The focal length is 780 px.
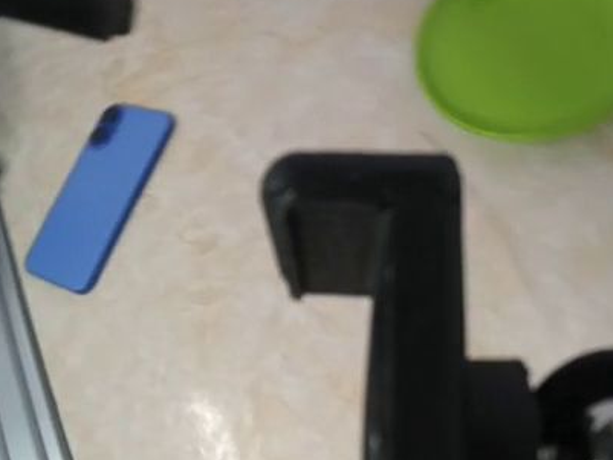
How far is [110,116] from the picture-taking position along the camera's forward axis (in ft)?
1.935

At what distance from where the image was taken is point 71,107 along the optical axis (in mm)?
626

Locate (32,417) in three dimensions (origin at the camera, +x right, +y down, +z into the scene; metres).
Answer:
(-0.185, 0.127, 0.505)

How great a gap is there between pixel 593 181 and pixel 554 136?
3.3 cm

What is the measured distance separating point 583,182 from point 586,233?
0.031m

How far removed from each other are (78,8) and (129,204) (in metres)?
0.336

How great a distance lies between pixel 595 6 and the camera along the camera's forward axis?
0.457m

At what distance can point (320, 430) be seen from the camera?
16.56 inches

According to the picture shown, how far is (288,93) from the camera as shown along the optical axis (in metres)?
0.536

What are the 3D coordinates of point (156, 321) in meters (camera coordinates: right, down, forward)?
(-0.096, 0.059, 0.496)

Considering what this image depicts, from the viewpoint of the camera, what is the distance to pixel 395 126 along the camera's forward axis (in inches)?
19.21

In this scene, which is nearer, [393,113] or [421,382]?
[421,382]

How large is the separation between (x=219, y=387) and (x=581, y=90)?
27.6 centimetres

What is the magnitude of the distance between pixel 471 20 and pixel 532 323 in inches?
8.15

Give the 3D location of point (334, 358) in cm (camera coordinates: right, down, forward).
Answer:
(1.5, 7.2, 43.6)

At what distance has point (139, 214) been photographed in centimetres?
54.2

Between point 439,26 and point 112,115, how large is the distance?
25.9 cm

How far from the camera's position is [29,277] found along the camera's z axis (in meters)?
0.560

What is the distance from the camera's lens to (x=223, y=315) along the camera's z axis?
478mm

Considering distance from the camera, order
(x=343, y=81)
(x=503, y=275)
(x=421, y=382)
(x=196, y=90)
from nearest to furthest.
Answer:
(x=421, y=382)
(x=503, y=275)
(x=343, y=81)
(x=196, y=90)

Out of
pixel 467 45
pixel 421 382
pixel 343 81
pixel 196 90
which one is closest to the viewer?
pixel 421 382

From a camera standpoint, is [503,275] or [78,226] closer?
[503,275]

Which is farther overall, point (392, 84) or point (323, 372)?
point (392, 84)
